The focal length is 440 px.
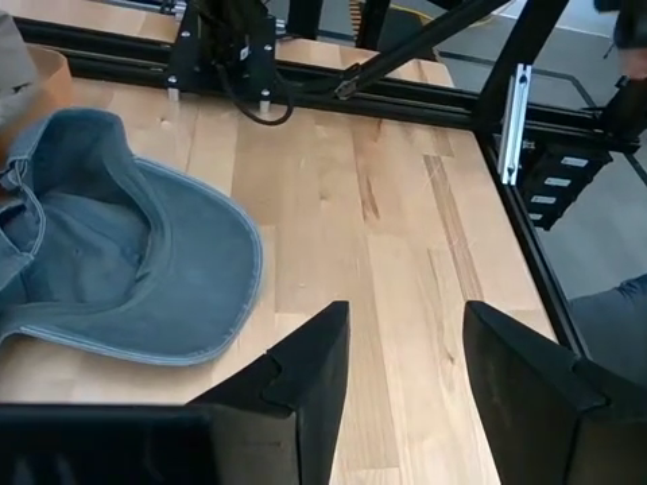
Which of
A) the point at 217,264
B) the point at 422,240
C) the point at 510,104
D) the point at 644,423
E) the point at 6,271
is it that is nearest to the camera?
the point at 644,423

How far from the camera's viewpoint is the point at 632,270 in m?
1.578

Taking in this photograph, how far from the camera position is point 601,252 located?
5.291 ft

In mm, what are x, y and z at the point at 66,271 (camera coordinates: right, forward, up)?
(-201, 361, -23)

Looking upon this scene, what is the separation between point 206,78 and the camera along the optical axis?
1.782 feet

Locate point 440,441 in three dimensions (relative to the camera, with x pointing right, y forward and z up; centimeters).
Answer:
(9.4, 34.2, -16.1)

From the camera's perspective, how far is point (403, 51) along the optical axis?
0.536m

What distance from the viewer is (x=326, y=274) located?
0.425 metres

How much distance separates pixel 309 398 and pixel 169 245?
1.141 ft

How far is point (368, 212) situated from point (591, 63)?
9.683 ft

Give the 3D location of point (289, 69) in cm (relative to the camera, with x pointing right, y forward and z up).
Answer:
(-4.5, 59.4, 23.3)

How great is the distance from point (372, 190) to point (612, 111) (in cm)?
44.1

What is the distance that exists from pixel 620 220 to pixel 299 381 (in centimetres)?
213.3

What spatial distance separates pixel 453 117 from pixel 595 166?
0.280 meters

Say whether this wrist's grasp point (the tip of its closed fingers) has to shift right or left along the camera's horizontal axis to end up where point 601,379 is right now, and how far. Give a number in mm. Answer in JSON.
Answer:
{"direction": "right", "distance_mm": 22}

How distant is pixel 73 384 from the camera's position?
1.072 ft

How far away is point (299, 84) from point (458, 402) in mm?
435

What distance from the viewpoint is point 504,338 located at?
0.260 feet

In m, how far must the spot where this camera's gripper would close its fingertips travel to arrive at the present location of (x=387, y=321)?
0.304

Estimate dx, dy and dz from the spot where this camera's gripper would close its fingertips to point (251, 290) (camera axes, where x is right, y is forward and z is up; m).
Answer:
(-0.081, 0.269, -0.021)

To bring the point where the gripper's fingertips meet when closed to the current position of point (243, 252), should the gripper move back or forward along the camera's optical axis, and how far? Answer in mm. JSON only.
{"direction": "forward", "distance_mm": 271}

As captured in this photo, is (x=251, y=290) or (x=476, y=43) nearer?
(x=251, y=290)

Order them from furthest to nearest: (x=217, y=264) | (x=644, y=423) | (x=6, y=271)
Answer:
1. (x=217, y=264)
2. (x=6, y=271)
3. (x=644, y=423)

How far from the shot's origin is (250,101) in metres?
0.557

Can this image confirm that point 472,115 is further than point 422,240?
Yes

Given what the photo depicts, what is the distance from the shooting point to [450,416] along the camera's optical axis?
14.01 inches

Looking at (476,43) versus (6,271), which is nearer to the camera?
(6,271)
